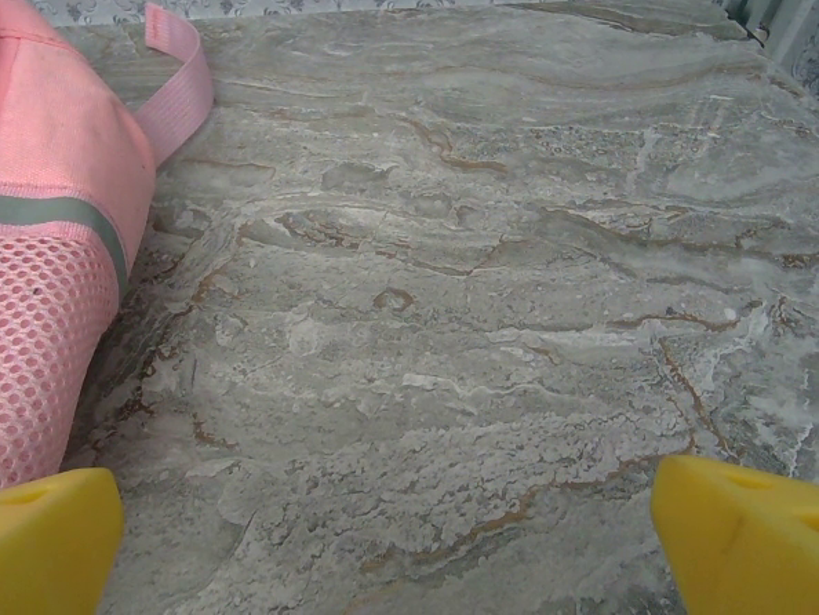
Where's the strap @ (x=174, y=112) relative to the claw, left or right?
left

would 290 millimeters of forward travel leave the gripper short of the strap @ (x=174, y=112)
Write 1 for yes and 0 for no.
0

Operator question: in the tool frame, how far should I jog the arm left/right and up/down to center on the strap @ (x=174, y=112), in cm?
10.5 centimeters to the left and 3.5 centimeters up

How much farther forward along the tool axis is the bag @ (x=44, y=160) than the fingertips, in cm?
approx. 8.8 centimeters

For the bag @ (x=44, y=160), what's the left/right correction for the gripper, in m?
0.099 meters to the left

